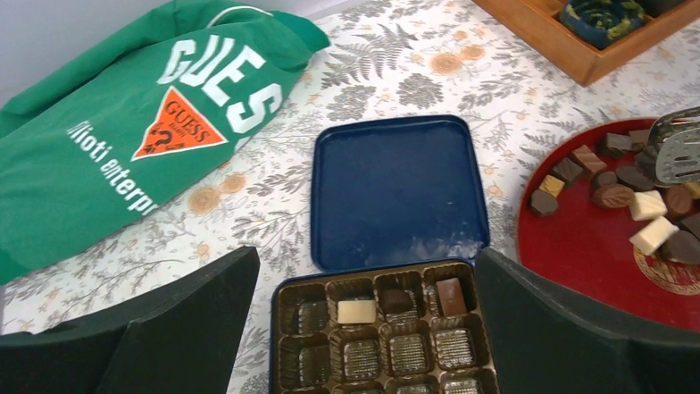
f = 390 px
**Which half of the picture (right or left) would you mask so that the part of the red plate at (577, 250) stays visible?**
left

**Dragging the red plate at (577, 250) to the right in the image: toward the centre or away from the centre?**
away from the centre

